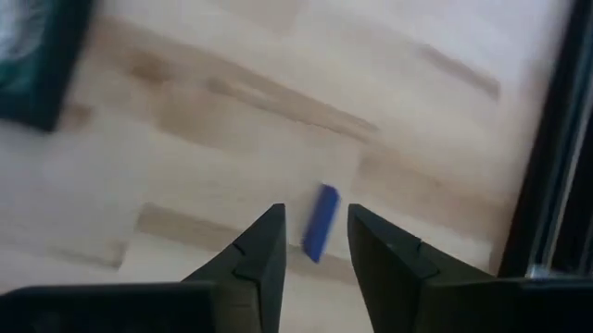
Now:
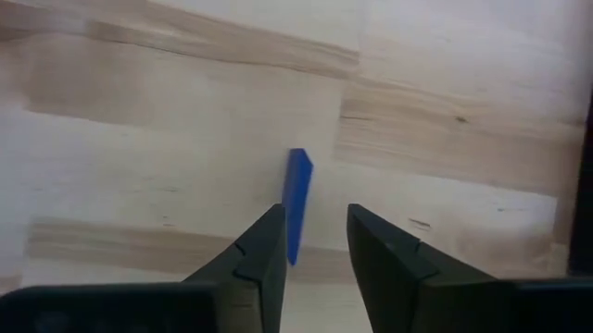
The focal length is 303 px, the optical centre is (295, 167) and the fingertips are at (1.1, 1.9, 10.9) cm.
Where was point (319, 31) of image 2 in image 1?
[352, 108]
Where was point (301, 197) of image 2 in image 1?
[327, 217]
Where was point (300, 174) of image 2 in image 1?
[328, 200]
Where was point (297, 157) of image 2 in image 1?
[327, 190]
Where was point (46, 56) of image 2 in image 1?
[176, 97]
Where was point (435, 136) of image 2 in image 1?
[419, 191]
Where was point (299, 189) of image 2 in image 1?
[327, 211]
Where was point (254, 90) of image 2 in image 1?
[304, 140]
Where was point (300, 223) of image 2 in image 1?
[324, 236]
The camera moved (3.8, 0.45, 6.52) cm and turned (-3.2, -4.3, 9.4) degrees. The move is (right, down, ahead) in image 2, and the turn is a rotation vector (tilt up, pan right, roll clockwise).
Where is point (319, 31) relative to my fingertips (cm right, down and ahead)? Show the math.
In image 1: (352, 108)
Lens distortion: small
Corrected for the turn = (352, 108) rotated by (3.2, 4.3, -9.4) degrees = (365, 78)
Disparity in y = 78 − 31 = 47 px
Pixels from centre = 78 − 167 = -89 px
Depth = (focal length × move down − pixels from centre × move ahead) / disparity = (303 × 0.45 − (-89) × 6.52) / 47 = (136.35 − (-580.28)) / 47 = 716.63 / 47 = 15.2 cm
Right of the camera = (x − centre x) × depth / focal length = (319 − 295) × 15.2 / 303 = 1.2 cm
Down from the camera = (y − centre y) × depth / focal length = (31 − 167) × 15.2 / 303 = -6.8 cm
Offset = (right, down, depth) − fingertips = (1.2, -6.8, 15.2) − (1.1, 1.9, 10.9) = (0.1, -8.7, 4.3) cm
Between the fingers? no
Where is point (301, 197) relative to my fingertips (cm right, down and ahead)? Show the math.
In image 1: (327, 217)
Lens distortion: small
Corrected for the turn = (327, 217) rotated by (3.2, 4.3, -9.4) degrees = (356, 193)
Disparity in x = 356 − 301 = 55 px
Pixels from centre = 356 − 295 = 61 px
Depth = (focal length × move right − pixels from centre × move ahead) / disparity = (303 × 3.8 − 61 × 6.52) / 55 = (1151.4 − 397.72) / 55 = 753.68 / 55 = 13.7 cm
Right of the camera = (x − centre x) × depth / focal length = (301 − 295) × 13.7 / 303 = 0.3 cm
Down from the camera = (y − centre y) × depth / focal length = (197 − 167) × 13.7 / 303 = 1.4 cm
Offset = (right, down, depth) − fingertips = (0.3, 1.4, 13.7) − (1.1, 1.9, 10.9) = (-0.8, -0.5, 2.8) cm
Between the fingers? no
